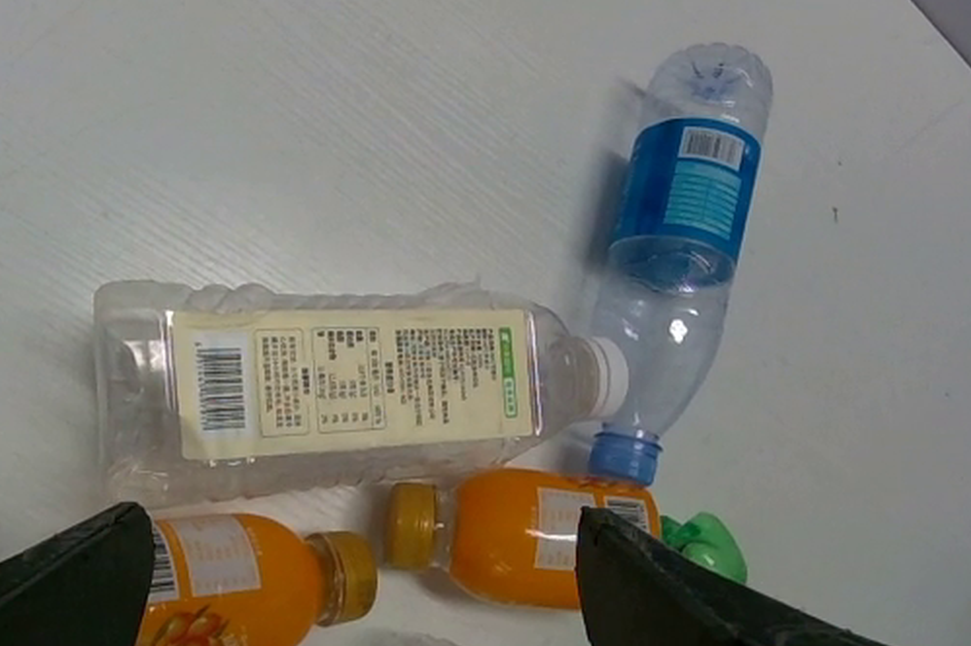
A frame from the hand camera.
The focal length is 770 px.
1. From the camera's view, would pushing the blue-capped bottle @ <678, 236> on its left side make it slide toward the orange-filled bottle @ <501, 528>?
no
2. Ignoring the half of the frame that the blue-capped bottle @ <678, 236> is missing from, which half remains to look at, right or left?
right
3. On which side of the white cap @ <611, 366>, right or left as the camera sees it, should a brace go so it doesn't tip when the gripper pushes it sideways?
right
